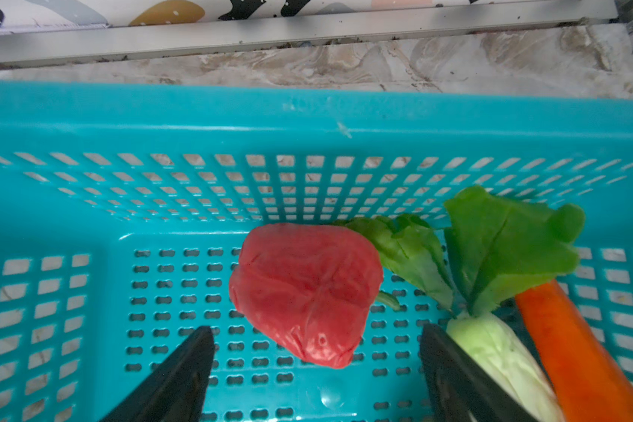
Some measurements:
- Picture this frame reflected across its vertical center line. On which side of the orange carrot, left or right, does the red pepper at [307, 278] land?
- right
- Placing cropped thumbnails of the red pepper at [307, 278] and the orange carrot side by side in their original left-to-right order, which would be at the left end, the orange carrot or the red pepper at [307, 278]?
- the red pepper
